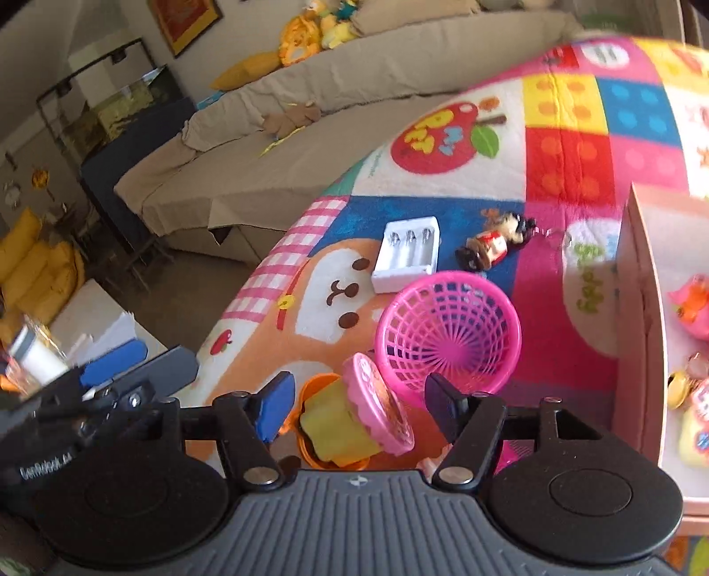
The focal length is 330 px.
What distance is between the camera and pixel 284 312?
0.942 ft

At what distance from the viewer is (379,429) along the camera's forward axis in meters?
0.112

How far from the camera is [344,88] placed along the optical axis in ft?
3.714

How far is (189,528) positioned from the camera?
0.125ft

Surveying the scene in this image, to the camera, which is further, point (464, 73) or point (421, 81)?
point (421, 81)

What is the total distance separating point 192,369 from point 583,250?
0.941 ft

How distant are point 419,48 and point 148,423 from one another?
122.1cm

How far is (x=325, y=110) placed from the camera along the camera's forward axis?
4.078ft

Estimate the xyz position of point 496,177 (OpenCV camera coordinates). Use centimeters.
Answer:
(14.3, -12.6, 30.5)

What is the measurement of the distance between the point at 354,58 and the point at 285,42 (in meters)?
0.540

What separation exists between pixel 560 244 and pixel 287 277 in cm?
25.3

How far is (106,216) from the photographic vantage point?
1693mm

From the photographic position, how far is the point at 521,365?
0.181 m

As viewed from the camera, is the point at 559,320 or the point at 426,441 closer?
the point at 426,441

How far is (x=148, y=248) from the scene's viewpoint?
176.7 cm

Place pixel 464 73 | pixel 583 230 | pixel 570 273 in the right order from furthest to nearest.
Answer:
pixel 464 73 → pixel 583 230 → pixel 570 273

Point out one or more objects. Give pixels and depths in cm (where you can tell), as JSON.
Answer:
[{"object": "pale pink box", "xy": [638, 310], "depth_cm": 12.5}, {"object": "white battery charger", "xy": [408, 254], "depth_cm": 27.3}, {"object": "pink mesh basket", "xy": [448, 332]}, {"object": "pink lid", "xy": [380, 406]}, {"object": "patterned blanket", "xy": [571, 150], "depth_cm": 26.7}, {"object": "orange lid", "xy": [320, 385]}]

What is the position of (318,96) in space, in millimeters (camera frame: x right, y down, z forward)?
(-168, -867, 1219)
